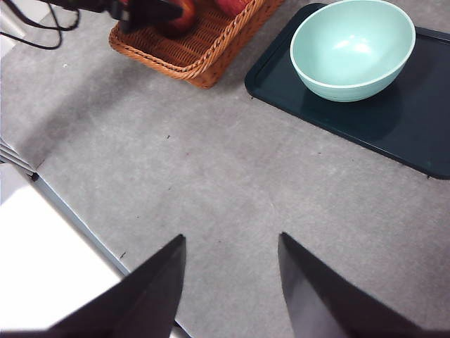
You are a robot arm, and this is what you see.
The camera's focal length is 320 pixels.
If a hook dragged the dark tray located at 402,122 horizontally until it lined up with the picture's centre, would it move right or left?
left
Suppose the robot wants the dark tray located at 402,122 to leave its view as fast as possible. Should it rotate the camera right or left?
left
